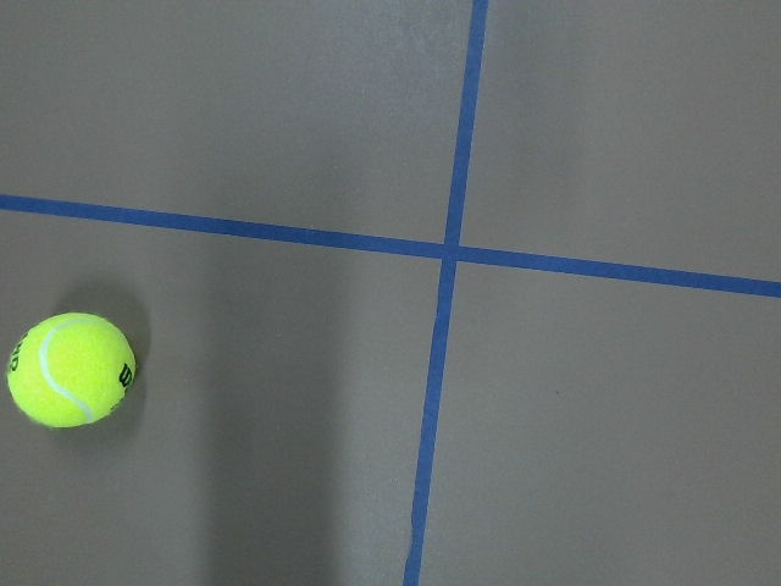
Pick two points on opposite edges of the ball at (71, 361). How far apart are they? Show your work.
True size ≈ 6.6 cm
Opposite edges: (71, 313), (71, 426)
Size in the image = 426 - 313 = 113 px
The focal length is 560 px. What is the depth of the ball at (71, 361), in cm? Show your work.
Distance = focal length · true size / size in the image = 560 · 6.6 / 113 = 32.7 cm
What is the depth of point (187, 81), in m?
0.377
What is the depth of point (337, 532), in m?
0.378
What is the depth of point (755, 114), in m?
0.370
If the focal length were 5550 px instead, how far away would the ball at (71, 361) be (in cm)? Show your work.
Distance = focal length · true size / size in the image = 5550 · 6.6 / 113 = 324.2 cm
